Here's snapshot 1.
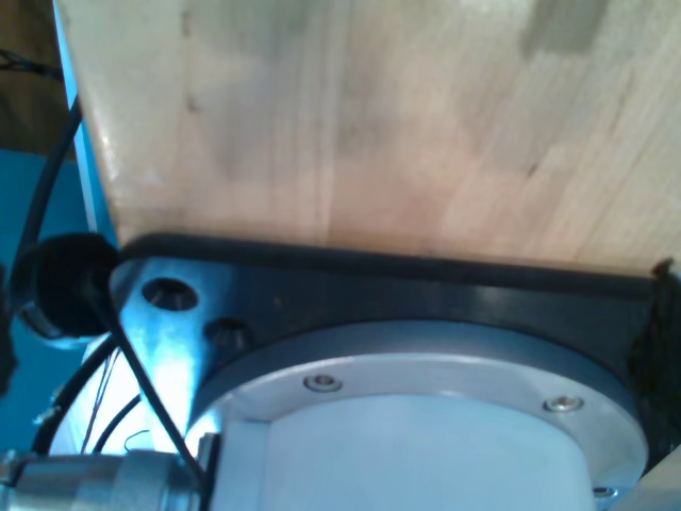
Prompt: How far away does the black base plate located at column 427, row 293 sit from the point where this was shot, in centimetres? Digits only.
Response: 13.6

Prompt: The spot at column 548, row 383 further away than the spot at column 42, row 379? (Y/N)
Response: N

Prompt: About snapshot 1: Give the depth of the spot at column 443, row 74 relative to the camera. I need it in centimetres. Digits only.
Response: 10.2

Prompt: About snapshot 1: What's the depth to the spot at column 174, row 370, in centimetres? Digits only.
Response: 16.3

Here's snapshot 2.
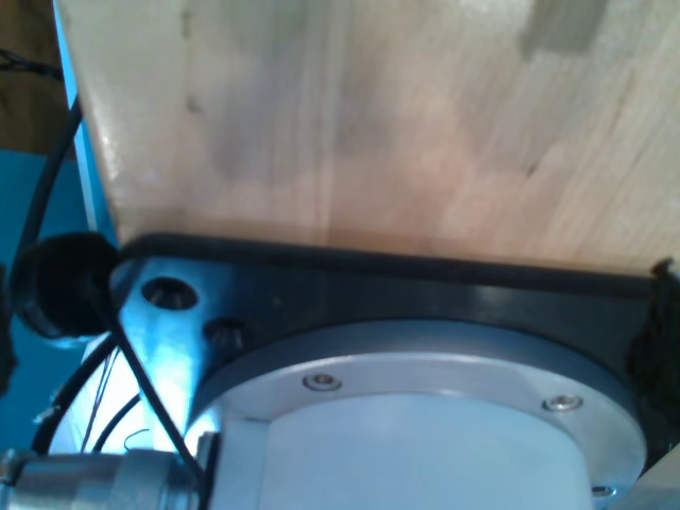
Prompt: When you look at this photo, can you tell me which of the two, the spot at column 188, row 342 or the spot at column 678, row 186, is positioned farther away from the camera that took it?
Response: spot at column 188, row 342

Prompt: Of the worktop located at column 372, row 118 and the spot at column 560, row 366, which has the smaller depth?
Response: worktop located at column 372, row 118

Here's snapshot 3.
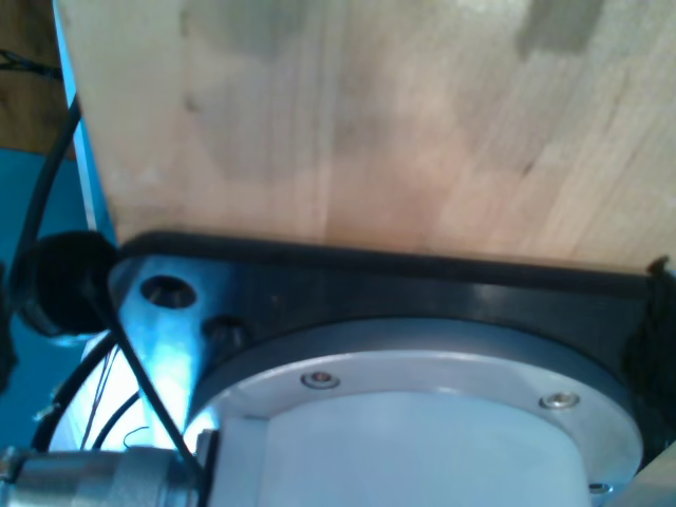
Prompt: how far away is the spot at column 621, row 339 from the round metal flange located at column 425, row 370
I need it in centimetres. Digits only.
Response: 4.6

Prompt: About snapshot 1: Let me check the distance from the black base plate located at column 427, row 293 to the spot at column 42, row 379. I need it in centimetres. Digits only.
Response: 116.6

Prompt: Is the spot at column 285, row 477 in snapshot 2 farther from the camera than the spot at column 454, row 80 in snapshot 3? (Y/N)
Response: Y

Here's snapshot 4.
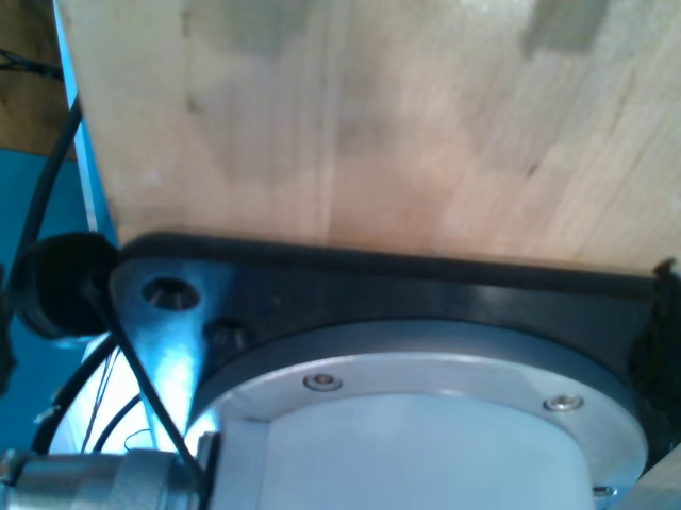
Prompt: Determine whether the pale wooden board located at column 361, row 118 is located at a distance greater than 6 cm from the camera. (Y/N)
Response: Y

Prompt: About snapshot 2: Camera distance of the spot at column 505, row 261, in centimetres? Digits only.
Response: 13.6

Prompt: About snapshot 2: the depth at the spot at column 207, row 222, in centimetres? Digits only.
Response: 13.0

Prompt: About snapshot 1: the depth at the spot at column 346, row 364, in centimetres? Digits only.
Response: 13.6

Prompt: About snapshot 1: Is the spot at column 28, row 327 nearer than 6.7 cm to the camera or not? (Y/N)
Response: N

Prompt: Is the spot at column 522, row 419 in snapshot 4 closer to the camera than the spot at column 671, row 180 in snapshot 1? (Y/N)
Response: N

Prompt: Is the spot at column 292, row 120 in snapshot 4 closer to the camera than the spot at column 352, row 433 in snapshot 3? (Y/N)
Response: Y

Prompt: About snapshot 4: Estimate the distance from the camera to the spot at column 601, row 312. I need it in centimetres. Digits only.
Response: 13.9

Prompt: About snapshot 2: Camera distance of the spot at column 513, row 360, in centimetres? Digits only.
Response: 13.4

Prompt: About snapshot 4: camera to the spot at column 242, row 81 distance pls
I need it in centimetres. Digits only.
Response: 10.4

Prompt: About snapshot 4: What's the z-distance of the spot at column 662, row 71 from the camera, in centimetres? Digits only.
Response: 10.0

